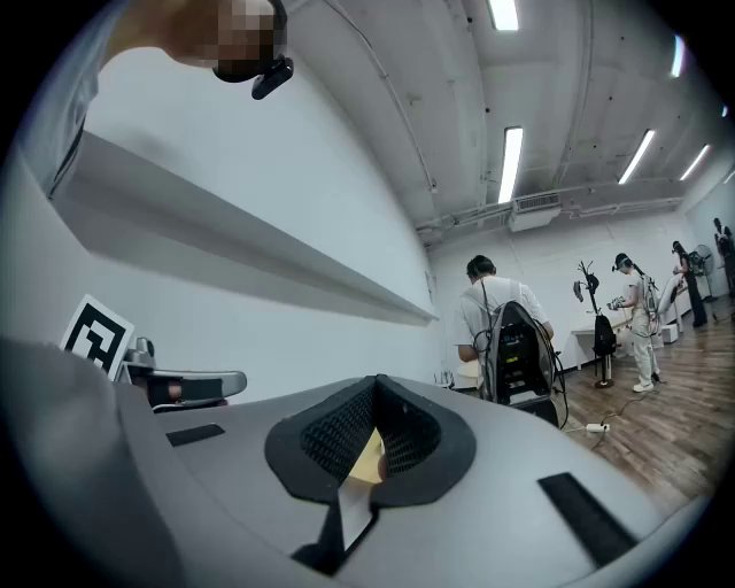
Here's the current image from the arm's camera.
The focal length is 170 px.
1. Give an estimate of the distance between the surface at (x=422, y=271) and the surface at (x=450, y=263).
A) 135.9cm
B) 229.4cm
A) 135.9cm
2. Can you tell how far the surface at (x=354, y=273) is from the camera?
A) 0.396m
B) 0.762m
B) 0.762m
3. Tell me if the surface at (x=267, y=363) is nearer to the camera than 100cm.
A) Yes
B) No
A) Yes
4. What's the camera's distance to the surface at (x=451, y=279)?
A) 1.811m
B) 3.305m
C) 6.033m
B) 3.305m
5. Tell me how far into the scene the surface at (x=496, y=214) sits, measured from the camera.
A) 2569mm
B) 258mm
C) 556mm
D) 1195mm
A) 2569mm
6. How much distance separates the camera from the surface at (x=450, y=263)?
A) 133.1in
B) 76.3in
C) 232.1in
A) 133.1in
